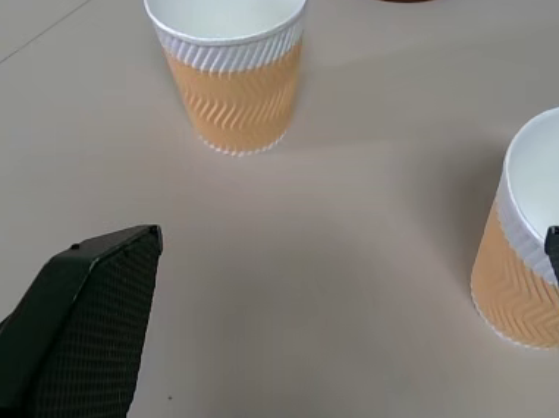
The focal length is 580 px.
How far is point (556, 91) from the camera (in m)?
0.324
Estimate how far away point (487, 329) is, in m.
0.248
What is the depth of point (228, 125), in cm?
27.8
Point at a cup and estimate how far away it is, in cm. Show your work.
Pixel: (223, 0)
Edge pixels: (159, 36), (299, 54)
Apparent size = √((299 - 159)² + (54 - 36)²) = 141 px
Physical size ≈ 6.2 cm
Distance = focal length · physical size / apparent size = 580 · 6.2 / 141 = 25.5 cm
